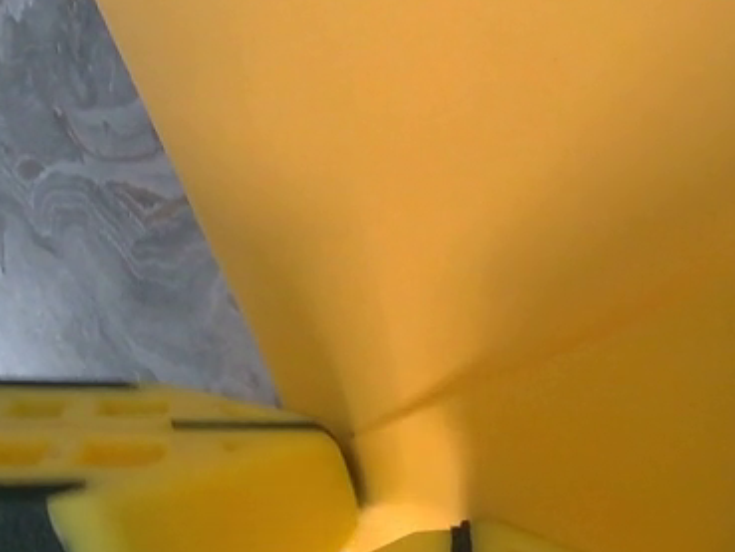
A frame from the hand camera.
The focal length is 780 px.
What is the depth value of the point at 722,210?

6.2 cm

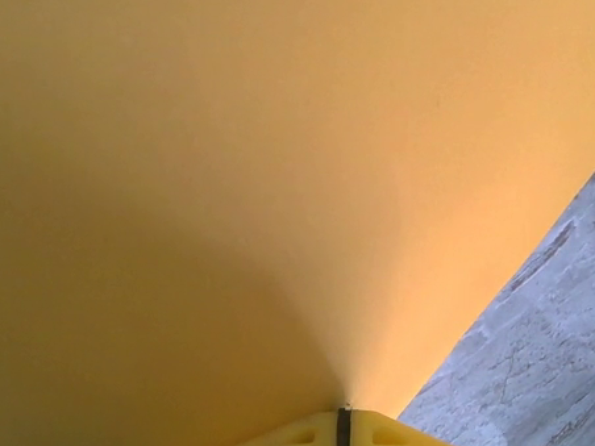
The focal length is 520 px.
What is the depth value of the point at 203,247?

5.9 cm

